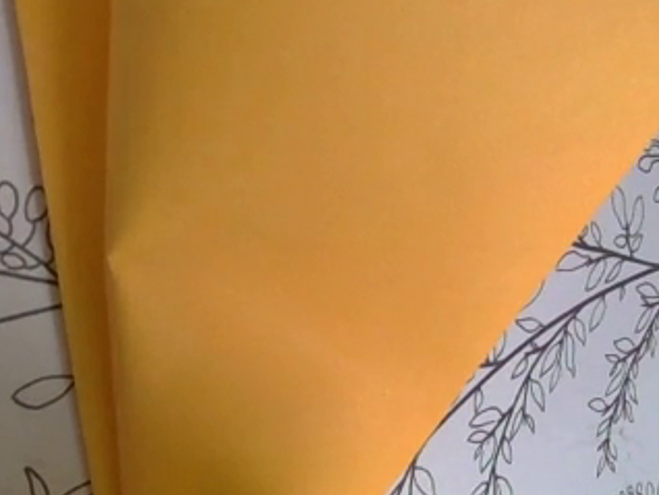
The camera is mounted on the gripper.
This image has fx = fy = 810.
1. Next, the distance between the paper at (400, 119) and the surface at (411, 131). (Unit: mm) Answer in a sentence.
The 3D distance between the paper at (400, 119) and the surface at (411, 131) comes to 2 mm.
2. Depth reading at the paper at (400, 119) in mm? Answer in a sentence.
The scene depth at the paper at (400, 119) is 83 mm.
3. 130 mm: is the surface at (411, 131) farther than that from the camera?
No.
